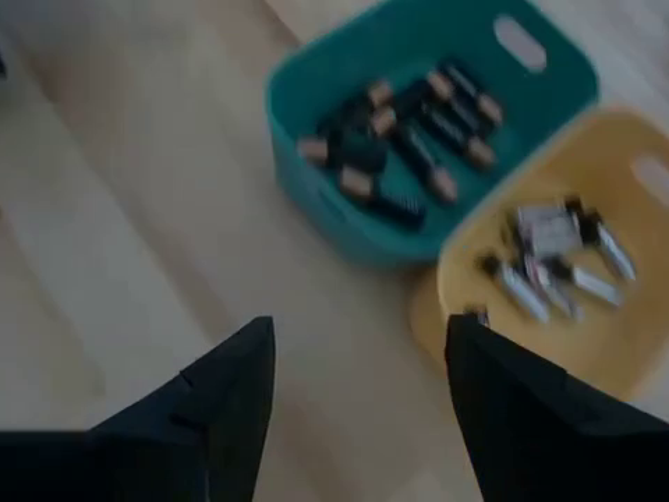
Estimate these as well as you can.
<question>Find the left/right offset of the yellow tray @ (641, 301) relative to the tips of the gripper. In centimeters, please.</question>
<answer>16.5 to the right</answer>
<question>Find the left/right offset of the green tray @ (420, 126) relative to the tips of the gripper. In centimeters, please.</question>
<answer>5.2 to the right</answer>
<question>How far should the fingers shift up or down, in the wrist frame, to be in line with the green tray @ (420, 126), in centimeters?</question>
<answer>3.3 up</answer>
